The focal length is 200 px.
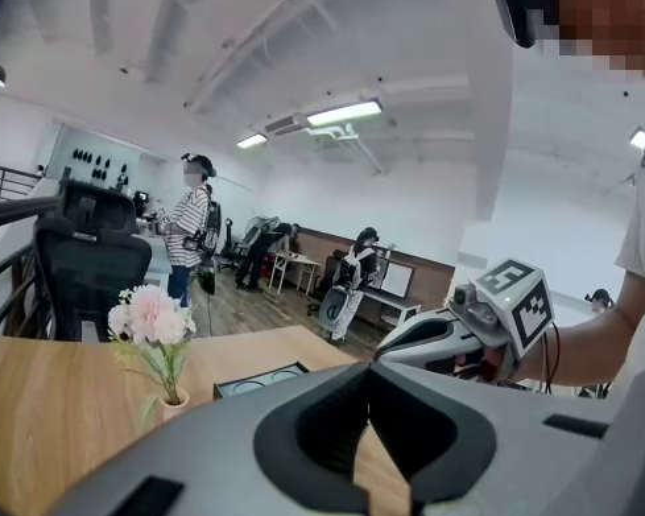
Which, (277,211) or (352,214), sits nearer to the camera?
(352,214)

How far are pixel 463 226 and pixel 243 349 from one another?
306.5 cm

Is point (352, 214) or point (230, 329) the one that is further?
point (352, 214)

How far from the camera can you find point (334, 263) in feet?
11.218

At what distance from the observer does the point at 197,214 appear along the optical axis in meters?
1.509

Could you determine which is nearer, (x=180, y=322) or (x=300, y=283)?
(x=180, y=322)

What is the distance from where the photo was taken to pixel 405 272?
2.357 meters

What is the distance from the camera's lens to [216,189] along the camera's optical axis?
4.899 meters

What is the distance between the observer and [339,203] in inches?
156.47

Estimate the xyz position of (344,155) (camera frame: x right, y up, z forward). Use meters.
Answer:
(0.410, 2.158, 3.919)

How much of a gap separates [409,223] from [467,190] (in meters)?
1.067

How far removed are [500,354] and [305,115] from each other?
3.432 m

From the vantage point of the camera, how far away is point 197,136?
14.009ft

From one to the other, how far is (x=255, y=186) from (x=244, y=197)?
420 mm

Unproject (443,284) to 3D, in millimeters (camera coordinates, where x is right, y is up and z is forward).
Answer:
(1787, -390, 2586)

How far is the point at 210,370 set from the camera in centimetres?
50.1

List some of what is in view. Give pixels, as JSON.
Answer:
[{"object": "container", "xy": [263, 384]}]

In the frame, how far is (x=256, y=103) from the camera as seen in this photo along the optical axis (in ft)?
11.216
